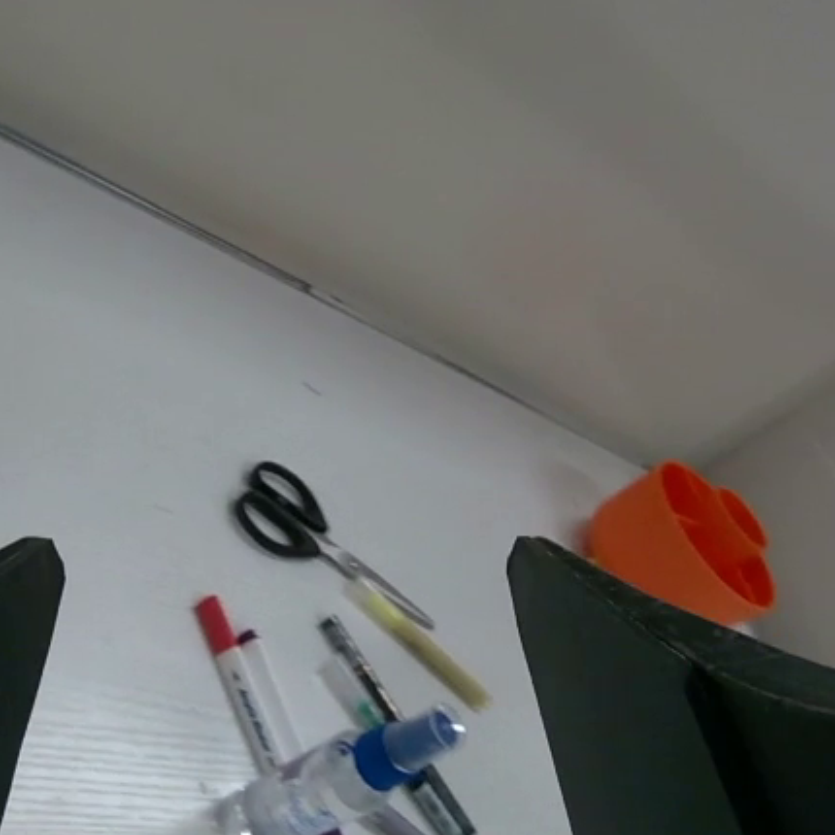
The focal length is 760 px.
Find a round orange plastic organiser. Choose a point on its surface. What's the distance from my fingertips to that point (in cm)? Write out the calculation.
Where the fingertips would meet: pixel (282, 552), depth ≈ 14.9 cm
Round orange plastic organiser: pixel (680, 536), depth ≈ 59.9 cm
Ahead = object depth - fingertip depth = 59.9 - 14.9 = 45.0 cm
Right of the fingertips ≈ 29.8 cm
Down from the fingertips ≈ 3.7 cm
Total distance = √(ahead² + right² + down²) = √(45.0² + 29.8² + 3.7²) = 54.1 cm
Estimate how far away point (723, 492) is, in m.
0.685
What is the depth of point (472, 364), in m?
0.790
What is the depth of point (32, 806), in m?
0.290
